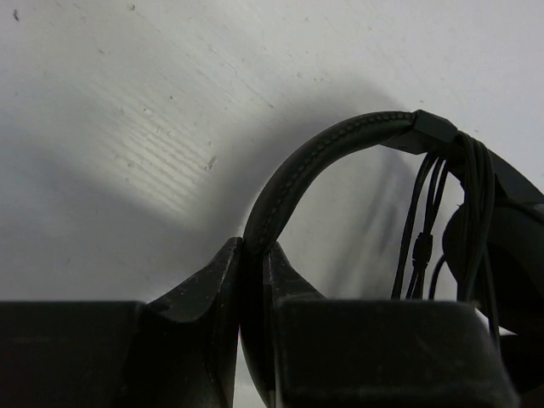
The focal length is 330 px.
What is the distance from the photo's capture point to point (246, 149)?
165 mm

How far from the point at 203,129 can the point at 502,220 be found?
149 mm

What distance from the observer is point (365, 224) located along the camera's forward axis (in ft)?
0.701

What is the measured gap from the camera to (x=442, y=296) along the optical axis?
268 millimetres

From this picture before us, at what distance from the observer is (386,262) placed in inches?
9.04

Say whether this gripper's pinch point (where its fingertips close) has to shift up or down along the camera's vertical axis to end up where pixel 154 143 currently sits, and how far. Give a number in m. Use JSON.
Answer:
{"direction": "up", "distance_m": 0.044}

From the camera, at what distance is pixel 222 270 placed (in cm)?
10.3

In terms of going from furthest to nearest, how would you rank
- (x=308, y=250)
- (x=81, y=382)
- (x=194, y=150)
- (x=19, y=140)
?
1. (x=308, y=250)
2. (x=194, y=150)
3. (x=19, y=140)
4. (x=81, y=382)

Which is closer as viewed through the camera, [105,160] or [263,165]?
[105,160]

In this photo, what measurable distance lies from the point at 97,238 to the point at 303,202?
0.344 ft

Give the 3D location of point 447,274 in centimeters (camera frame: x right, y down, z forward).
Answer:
(14.6, 5.4, 26.6)

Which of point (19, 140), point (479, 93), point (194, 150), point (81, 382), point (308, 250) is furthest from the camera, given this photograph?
point (479, 93)

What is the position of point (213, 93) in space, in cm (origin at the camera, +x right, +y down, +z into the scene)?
(-2.4, -5.2, 15.2)

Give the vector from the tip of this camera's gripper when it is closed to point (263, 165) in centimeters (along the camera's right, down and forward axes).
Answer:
(0.4, -3.8, 2.1)

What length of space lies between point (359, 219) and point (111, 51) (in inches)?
6.29

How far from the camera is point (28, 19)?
0.380 feet

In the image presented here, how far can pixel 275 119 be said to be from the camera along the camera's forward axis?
0.170 metres

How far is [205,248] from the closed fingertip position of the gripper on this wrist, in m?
0.028

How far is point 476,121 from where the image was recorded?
25.4cm

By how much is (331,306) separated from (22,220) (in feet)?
0.440

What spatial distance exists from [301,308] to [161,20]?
0.467 feet

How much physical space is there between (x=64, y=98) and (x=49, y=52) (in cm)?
1.6

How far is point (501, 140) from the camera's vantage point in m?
0.275

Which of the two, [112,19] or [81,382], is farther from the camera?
[112,19]

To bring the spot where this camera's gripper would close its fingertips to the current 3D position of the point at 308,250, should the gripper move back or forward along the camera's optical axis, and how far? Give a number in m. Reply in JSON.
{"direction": "forward", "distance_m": 0.045}

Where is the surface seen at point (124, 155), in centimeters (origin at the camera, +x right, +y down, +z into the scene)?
(-5.9, -2.1, 13.8)

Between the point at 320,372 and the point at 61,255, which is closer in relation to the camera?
the point at 320,372
